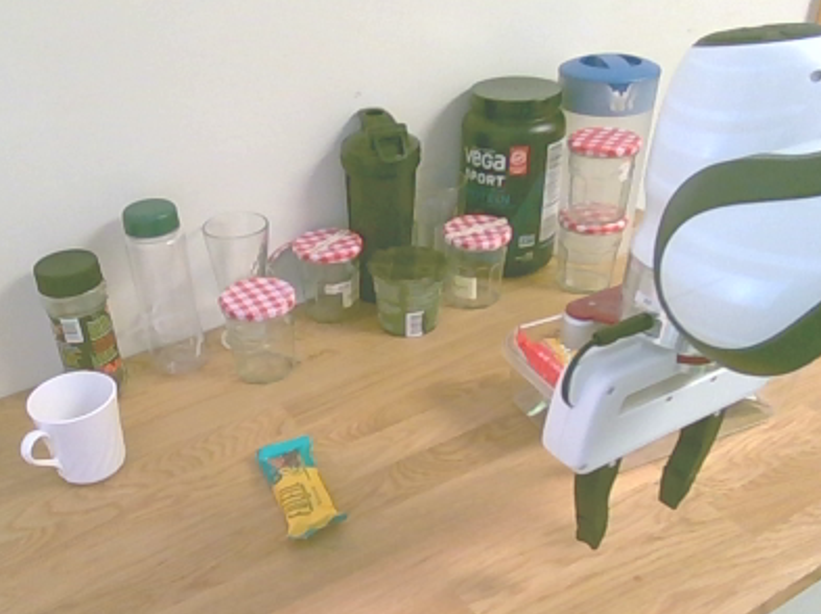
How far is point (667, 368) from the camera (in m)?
0.519
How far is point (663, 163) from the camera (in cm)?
46.7
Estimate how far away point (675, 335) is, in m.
0.499
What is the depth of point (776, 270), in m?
0.345
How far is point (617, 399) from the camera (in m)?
0.506
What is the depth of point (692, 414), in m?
0.563
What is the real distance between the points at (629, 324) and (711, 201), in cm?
14.4
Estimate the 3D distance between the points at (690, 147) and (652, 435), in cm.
19.0
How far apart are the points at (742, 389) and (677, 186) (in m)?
0.191
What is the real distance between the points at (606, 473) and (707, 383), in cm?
9.0
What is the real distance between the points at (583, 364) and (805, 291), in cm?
16.1
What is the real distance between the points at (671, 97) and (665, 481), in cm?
30.6
